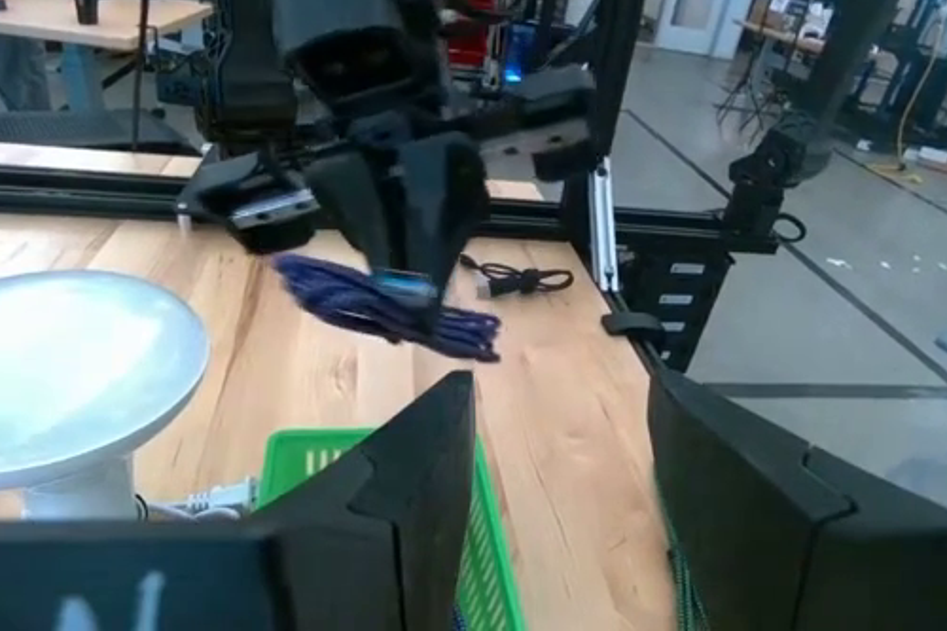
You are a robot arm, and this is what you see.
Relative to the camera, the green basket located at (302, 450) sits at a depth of 13in.
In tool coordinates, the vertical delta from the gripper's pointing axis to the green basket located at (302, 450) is 5in down.
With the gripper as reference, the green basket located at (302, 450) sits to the left.
